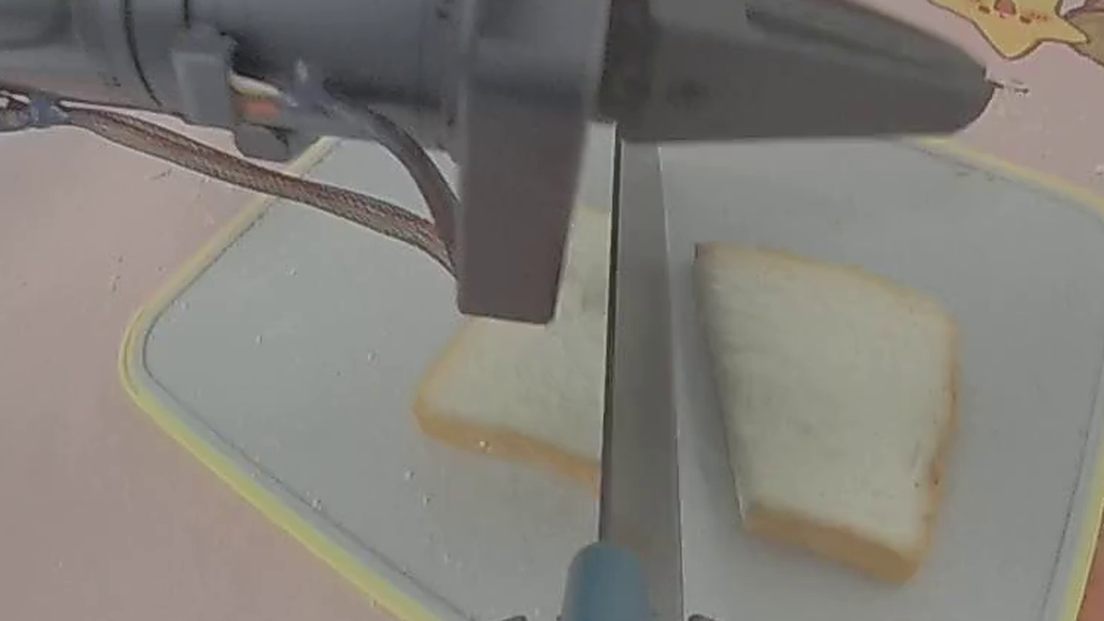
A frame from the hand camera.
[request] Any idea how wide the bread slice seen at column 836, row 371 is (millimetres)?
[reply] about 54 mm
[request] Distance of the bread slice seen at column 836, row 371 from the lens (millimetres)?
[reply] about 175 mm
